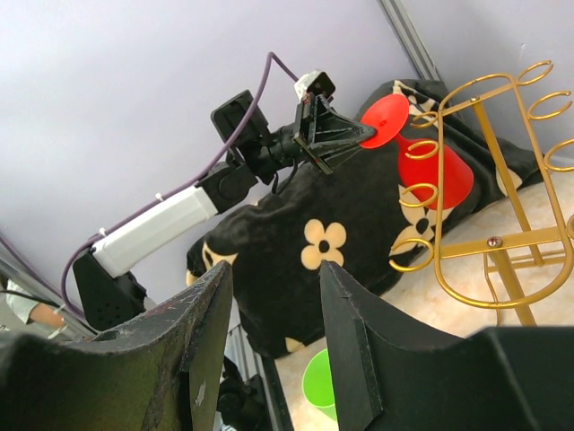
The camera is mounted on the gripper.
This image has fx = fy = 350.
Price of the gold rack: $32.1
Can you tell how far the spot at pixel [190, 259] is from the camera?
=> About 825 mm from the camera.
What's the distance from my viewpoint to the spot at pixel [502, 304]?
=> Approximately 199 mm.
The spot at pixel [74, 177] or the rack at [440, 206], which one's closer?
=> Closer: the rack at [440, 206]
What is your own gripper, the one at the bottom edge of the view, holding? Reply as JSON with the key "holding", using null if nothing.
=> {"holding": null}
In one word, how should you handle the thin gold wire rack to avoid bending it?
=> Gently
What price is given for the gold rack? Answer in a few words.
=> $32.1
distance camera the spot at pixel [138, 197]
=> Looks like 796 mm.
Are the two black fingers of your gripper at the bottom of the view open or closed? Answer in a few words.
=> They are open.
